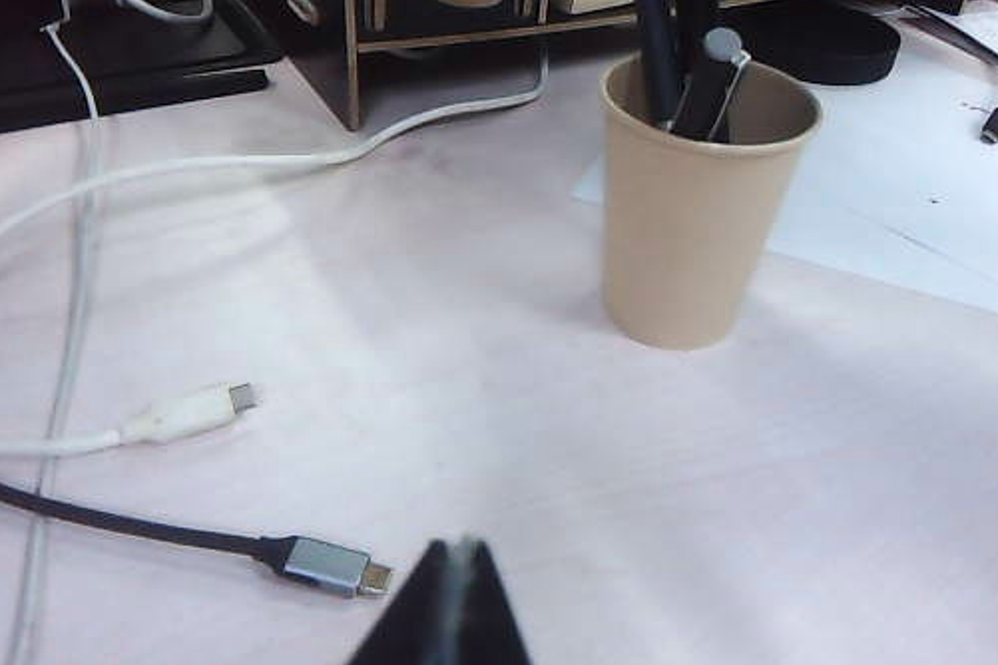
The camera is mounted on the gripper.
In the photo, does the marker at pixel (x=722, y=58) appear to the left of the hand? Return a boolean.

False

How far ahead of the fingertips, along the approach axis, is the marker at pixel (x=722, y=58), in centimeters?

Roughly 18.1 centimeters

